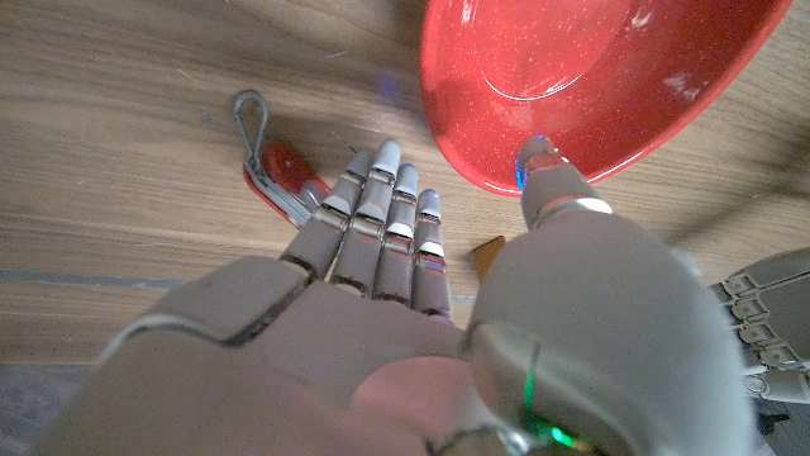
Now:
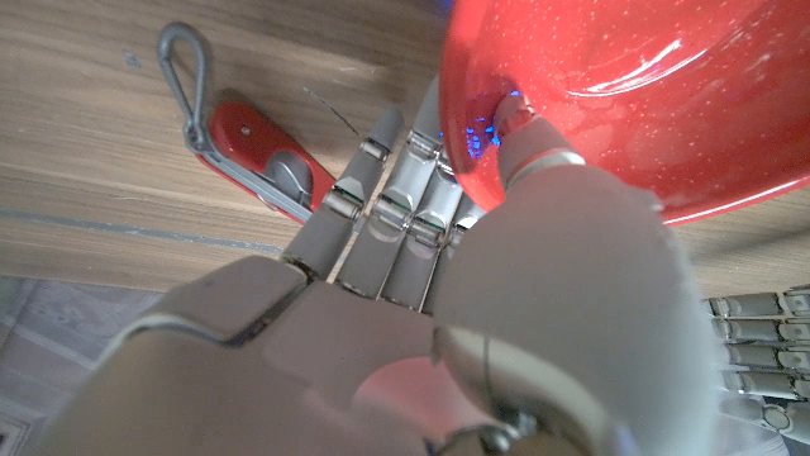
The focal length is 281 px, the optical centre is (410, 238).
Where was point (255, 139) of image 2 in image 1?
[293, 170]
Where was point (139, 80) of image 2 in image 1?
[205, 132]
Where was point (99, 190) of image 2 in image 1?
[125, 238]
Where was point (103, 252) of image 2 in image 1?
[95, 315]
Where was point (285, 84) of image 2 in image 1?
[318, 130]
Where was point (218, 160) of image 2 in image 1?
[266, 185]
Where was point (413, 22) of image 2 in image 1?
[412, 84]
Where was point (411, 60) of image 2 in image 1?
[410, 108]
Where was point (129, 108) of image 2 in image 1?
[188, 156]
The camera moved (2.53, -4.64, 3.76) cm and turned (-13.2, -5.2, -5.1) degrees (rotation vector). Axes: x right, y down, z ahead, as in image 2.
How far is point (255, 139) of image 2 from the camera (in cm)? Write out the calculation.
Match in image 1: (293, 170)
Lens distortion: small, but non-square pixels can throw off triangulation
Estimated depth ≈ 15.1 cm
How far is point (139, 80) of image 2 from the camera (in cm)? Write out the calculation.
Match in image 1: (205, 132)
Lens distortion: small, but non-square pixels can throw off triangulation
Estimated depth ≈ 14.6 cm
